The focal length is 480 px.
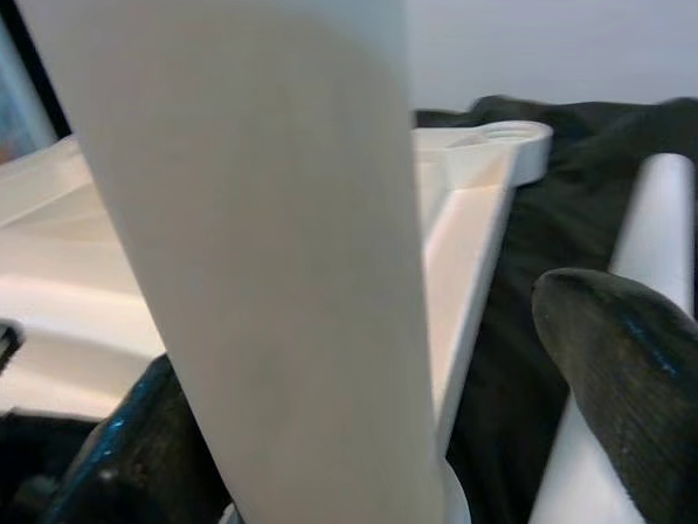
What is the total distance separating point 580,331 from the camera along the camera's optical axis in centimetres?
7.8

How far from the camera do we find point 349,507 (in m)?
0.064

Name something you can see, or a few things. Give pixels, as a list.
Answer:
- leg (271, 255)

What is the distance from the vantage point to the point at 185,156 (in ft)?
0.187

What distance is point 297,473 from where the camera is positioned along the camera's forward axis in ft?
0.204

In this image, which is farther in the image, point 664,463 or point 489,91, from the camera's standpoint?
point 489,91

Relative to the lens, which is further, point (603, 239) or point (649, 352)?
point (603, 239)

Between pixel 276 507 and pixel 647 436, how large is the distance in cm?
5.0

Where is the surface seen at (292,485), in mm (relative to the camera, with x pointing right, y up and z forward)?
(-7, -30, 63)

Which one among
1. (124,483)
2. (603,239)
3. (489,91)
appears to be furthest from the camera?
(489,91)

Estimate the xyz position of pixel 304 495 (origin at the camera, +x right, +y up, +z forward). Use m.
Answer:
(-0.006, -0.031, 0.063)

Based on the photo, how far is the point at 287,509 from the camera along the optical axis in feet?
0.210

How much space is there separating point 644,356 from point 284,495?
0.172ft

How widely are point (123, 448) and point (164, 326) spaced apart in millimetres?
15

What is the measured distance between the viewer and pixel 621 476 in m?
0.067

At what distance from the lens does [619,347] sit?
0.226 ft

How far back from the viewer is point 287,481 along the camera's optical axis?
6.3 centimetres

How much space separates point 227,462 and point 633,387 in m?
0.056
